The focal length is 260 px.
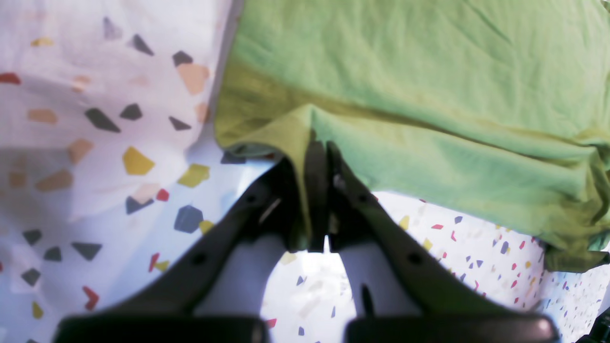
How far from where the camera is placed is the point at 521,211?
258 millimetres

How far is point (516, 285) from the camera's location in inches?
12.00

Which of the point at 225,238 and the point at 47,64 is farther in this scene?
the point at 47,64

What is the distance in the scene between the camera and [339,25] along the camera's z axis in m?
0.138

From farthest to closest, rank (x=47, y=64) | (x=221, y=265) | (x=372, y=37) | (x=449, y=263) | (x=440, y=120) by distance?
(x=449, y=263), (x=440, y=120), (x=372, y=37), (x=47, y=64), (x=221, y=265)

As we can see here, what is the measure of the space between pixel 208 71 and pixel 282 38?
0.131ft

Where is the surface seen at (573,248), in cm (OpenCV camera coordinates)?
(33.0, 9.3, 31.9)

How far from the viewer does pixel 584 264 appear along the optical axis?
0.315 m

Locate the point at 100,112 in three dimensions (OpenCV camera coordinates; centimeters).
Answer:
(-9.1, -2.7, 11.1)

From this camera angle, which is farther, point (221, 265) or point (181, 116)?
point (181, 116)

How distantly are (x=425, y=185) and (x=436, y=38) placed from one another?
0.324ft

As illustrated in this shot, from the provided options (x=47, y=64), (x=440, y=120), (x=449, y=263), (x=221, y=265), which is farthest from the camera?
(x=449, y=263)

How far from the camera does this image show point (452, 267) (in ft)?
0.790

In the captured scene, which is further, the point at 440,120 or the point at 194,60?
the point at 440,120

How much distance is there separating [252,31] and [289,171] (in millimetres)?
76

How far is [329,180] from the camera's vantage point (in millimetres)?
102

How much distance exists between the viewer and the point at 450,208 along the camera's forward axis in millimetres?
217

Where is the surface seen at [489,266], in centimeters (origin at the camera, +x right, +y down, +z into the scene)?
(19.0, 9.7, 27.1)

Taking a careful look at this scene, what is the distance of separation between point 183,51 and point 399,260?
12.7 centimetres

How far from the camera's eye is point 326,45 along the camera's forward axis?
13.7cm

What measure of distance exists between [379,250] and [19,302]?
153mm

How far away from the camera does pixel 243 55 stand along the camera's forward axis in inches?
4.98

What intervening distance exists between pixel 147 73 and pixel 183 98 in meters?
0.017
